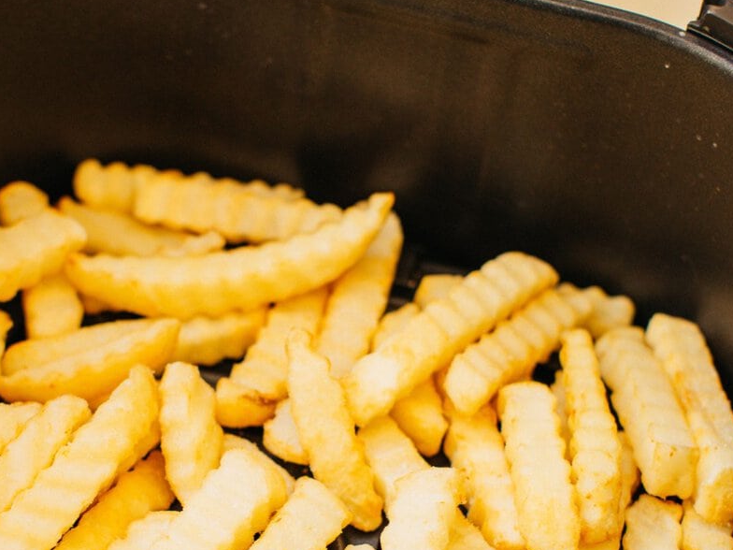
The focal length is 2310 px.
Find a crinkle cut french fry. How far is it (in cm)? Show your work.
Position in the image: (233, 268)
Edge pixels: (80, 291), (379, 228)
Size in the image = √((379 − 80)² + (291 − 228)²) = 306 px
Real size ≈ 7.5 cm
Distance from the camera = focal length × real size ÷ size in the image = 2310 × 7.5 ÷ 306 = 56.6 cm
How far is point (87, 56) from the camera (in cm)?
59.1
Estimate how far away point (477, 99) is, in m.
0.581
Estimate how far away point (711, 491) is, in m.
0.538
